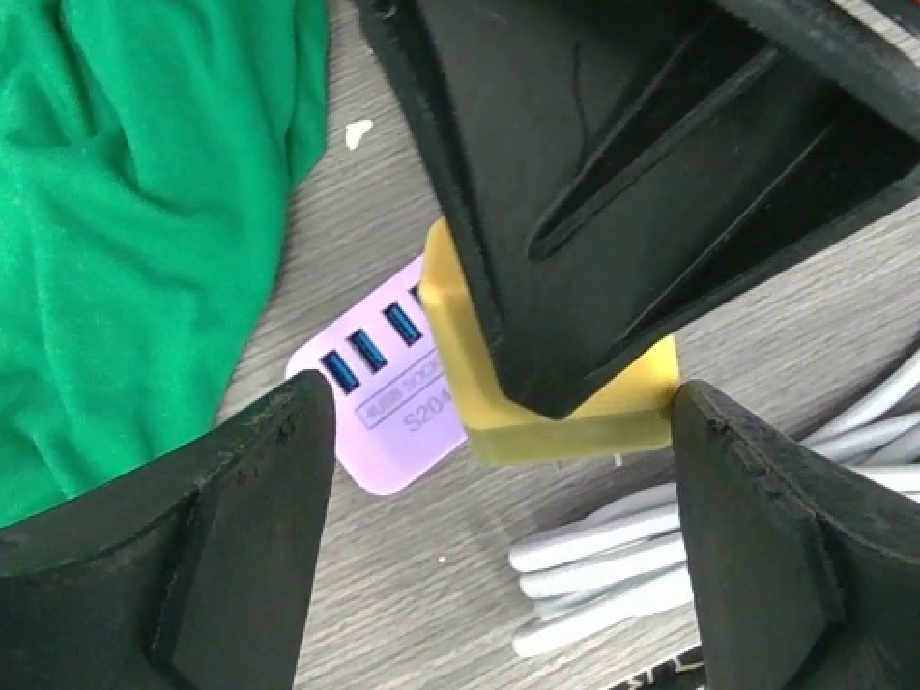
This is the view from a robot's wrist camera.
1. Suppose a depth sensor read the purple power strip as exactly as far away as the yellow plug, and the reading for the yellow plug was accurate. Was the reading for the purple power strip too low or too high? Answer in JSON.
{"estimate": "too low"}
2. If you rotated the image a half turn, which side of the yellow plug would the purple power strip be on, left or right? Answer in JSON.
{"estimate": "right"}
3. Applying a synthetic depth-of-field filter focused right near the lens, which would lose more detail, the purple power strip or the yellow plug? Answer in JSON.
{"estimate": "the purple power strip"}
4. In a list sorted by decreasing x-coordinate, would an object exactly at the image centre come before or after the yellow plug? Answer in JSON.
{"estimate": "after"}
